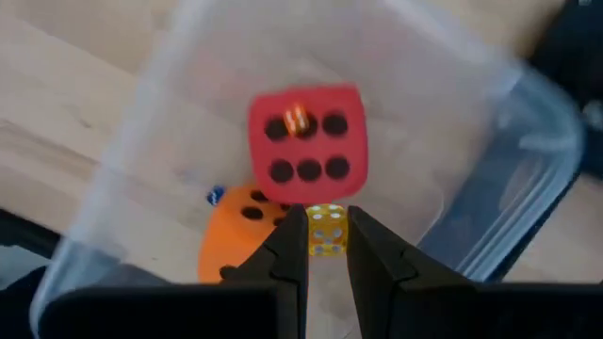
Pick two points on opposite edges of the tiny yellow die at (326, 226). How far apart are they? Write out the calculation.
Real size ≈ 1.8 cm
Endpoints: (326, 203), (326, 255)
Size in the image = 255 − 203 = 52 px
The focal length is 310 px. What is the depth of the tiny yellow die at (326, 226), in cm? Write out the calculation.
Depth = focal length × real size / size in the image = 310 × 1.8 / 52 = 10.7 cm
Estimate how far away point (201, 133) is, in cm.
29.1
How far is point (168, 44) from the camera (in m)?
0.272
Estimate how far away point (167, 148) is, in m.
0.295
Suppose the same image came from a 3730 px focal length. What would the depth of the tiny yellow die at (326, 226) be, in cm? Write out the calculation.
Depth = focal length × real size / size in the image = 3730 × 1.8 / 52 = 129.1 cm
